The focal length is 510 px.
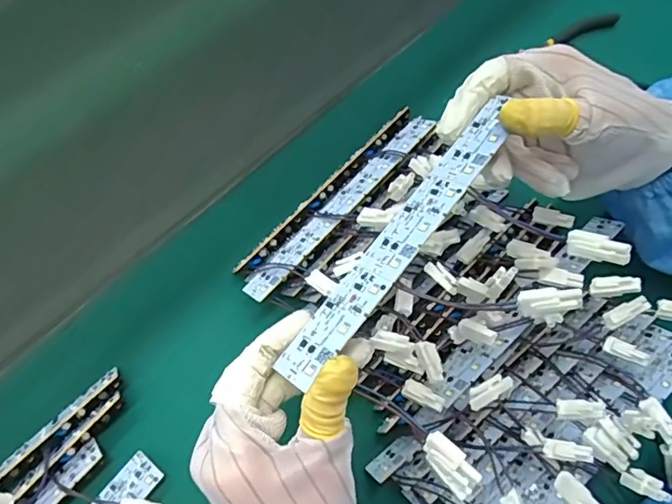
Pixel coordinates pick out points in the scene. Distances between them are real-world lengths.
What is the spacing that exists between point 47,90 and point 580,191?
0.477 meters

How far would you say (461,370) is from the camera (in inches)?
12.53

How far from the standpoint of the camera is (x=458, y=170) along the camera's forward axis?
26.5 centimetres

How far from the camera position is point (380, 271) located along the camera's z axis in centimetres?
24.6

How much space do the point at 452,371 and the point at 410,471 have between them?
0.219 feet

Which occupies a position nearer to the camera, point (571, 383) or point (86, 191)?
point (571, 383)

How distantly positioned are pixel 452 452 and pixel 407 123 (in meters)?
0.279

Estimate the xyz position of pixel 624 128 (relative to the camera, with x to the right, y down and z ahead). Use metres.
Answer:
(0.151, -0.065, 0.271)

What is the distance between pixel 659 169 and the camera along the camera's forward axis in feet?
0.976

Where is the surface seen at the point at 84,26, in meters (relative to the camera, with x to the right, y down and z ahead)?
(-0.305, -0.273, 0.611)

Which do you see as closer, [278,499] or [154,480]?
[278,499]

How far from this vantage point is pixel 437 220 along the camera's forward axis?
252mm

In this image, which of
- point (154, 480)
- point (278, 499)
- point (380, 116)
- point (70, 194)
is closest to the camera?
point (278, 499)

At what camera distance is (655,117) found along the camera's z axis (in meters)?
0.281

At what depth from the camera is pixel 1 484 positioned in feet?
1.017

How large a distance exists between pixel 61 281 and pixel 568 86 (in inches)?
18.89

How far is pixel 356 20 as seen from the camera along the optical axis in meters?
1.358

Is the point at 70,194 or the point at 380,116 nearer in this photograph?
the point at 70,194

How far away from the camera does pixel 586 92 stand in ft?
0.889

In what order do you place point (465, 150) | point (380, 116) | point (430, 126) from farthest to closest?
point (380, 116), point (430, 126), point (465, 150)

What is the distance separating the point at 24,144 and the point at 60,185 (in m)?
0.050

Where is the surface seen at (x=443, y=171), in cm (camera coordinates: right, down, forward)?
(5.6, -4.2, 27.0)

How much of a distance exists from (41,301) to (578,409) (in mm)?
481
